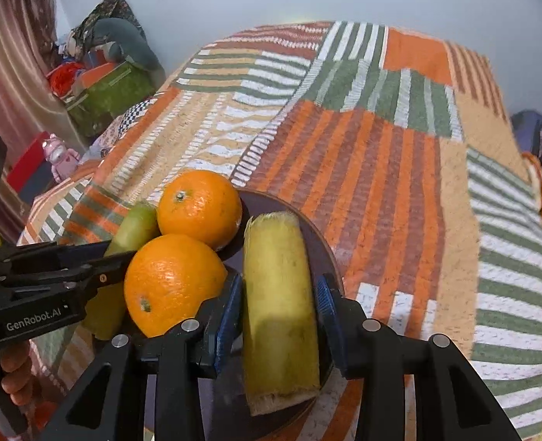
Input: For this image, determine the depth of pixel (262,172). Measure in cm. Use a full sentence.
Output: Seen from the camera, pixel (262,172) lies at a depth of 21.4 cm.
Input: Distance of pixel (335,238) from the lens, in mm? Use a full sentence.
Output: The depth of pixel (335,238) is 163 mm.
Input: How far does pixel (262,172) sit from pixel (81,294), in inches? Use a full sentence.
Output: From pixel (81,294) to pixel (262,172) it is 6.8 in.
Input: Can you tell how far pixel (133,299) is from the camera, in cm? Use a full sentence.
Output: Pixel (133,299) has a depth from the camera of 11.3 cm.
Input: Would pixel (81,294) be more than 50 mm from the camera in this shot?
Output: yes
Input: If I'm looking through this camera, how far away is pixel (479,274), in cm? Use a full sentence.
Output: The z-distance from the camera to pixel (479,274) is 12.0 cm.
